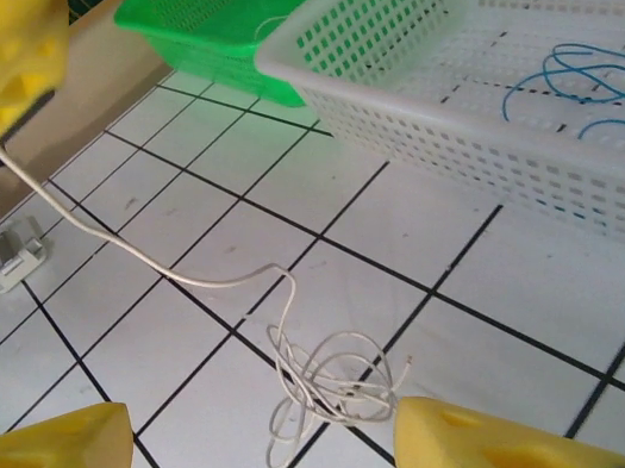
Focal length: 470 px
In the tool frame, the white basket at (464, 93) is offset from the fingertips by 18 cm to the right, 2 cm up and 35 cm forward.
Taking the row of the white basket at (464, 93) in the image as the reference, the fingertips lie below it.
